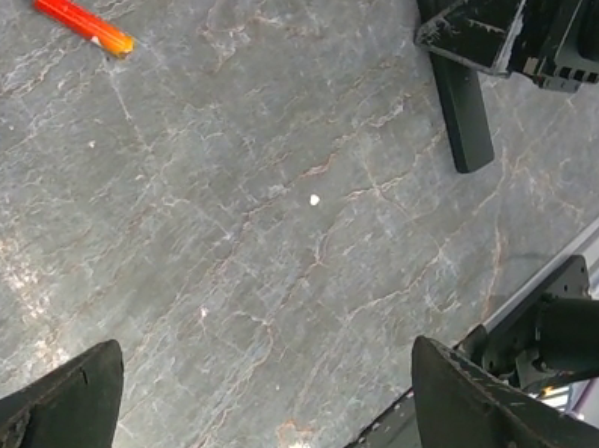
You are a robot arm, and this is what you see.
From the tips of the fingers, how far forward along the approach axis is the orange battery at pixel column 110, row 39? approximately 161 millimetres
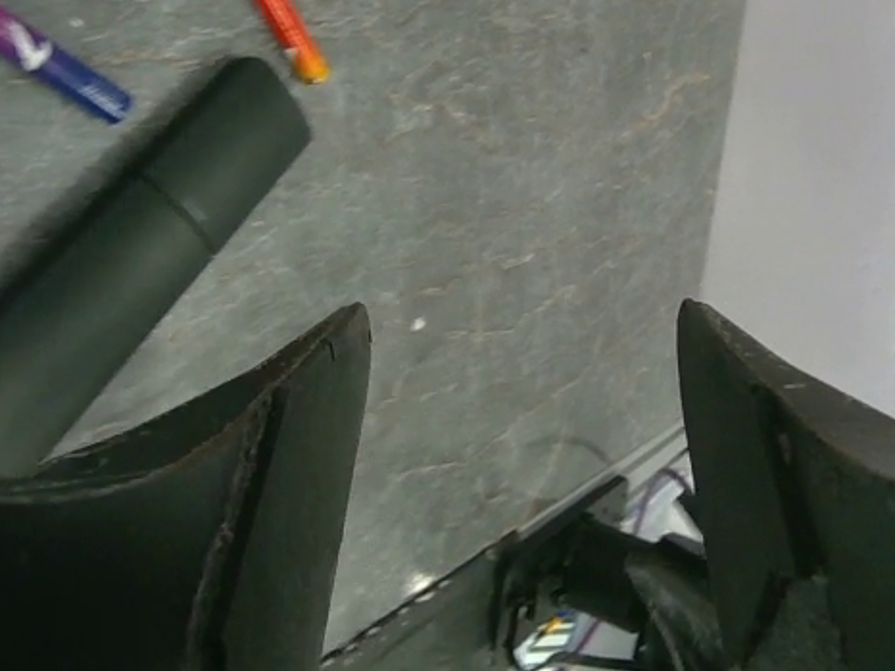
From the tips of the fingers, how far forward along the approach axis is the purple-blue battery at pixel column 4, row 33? approximately 71 millimetres
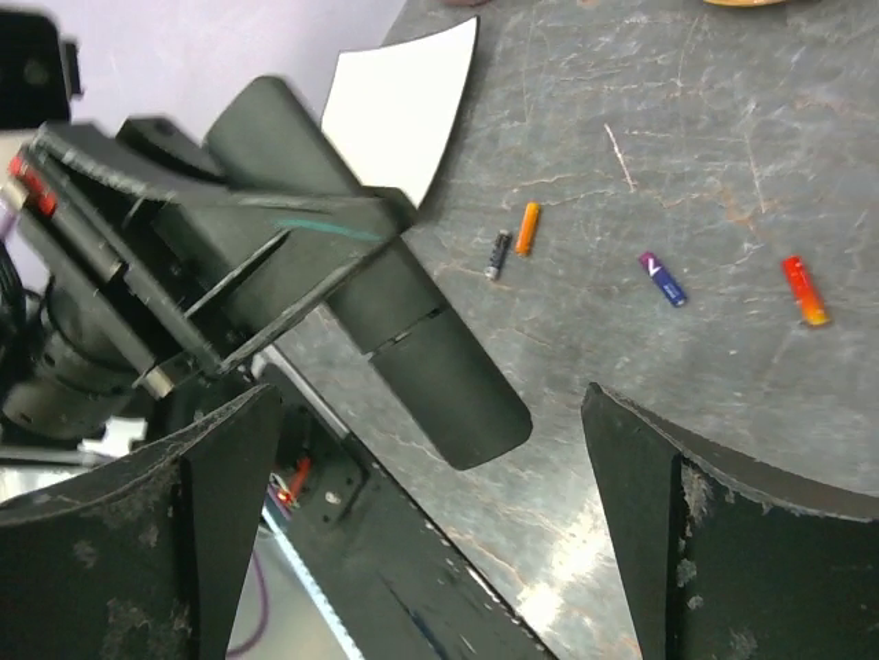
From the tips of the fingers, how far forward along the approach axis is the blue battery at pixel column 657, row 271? approximately 174 millimetres
